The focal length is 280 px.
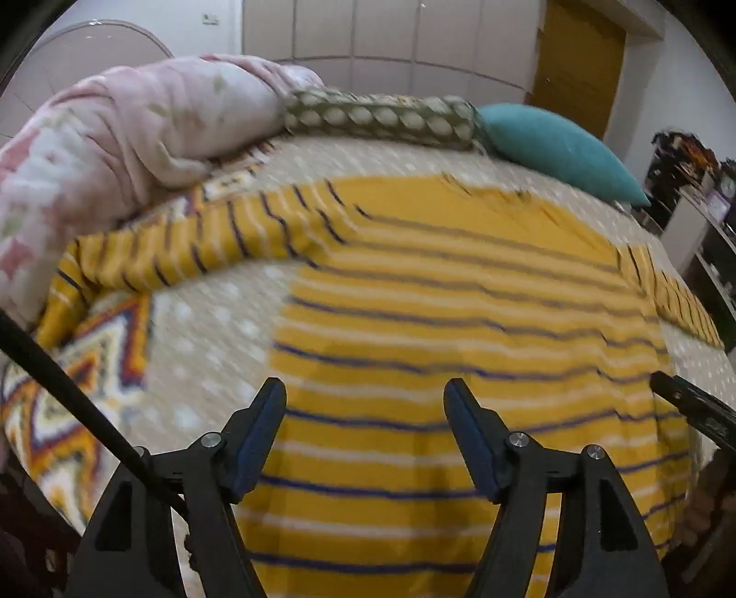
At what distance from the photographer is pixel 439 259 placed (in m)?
0.238

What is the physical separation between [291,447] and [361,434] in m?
0.037

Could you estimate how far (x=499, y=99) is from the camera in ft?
5.068

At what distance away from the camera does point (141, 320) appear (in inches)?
7.52

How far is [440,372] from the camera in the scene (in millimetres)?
167

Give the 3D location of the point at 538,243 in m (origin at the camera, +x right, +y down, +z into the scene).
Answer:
(0.189, -0.071, 0.263)

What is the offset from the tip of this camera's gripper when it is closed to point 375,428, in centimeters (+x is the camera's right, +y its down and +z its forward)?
(0.5, 2.9, 1.1)

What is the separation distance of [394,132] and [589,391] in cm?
55.2

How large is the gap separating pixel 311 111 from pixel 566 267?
55.2cm

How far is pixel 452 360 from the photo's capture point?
0.173 meters

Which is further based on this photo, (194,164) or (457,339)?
(194,164)

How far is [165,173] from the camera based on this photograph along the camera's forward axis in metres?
0.319

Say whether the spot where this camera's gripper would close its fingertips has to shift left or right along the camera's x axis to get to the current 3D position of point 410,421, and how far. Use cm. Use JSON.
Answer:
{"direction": "right", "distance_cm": 2.4}

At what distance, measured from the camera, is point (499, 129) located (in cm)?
41.1

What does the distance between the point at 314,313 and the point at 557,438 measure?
182mm

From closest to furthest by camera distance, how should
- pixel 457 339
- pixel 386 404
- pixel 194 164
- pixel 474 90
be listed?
pixel 386 404, pixel 457 339, pixel 194 164, pixel 474 90

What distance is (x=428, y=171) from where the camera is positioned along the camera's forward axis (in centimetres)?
41.4

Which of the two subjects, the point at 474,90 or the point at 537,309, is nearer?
the point at 537,309

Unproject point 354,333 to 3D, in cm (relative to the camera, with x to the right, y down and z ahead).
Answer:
(-0.7, 1.6, 18.7)

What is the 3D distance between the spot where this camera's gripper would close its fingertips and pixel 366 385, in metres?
0.032

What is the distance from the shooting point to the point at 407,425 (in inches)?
5.62

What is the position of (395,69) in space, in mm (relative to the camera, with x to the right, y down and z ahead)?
(215, -1754, 1517)

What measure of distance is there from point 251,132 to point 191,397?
545mm

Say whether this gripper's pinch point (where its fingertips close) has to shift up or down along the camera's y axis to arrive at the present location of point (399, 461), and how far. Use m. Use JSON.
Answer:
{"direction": "down", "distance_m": 0.043}

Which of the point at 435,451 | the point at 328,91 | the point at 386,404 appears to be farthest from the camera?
the point at 328,91

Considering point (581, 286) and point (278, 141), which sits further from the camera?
point (278, 141)

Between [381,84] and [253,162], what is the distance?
6.073ft
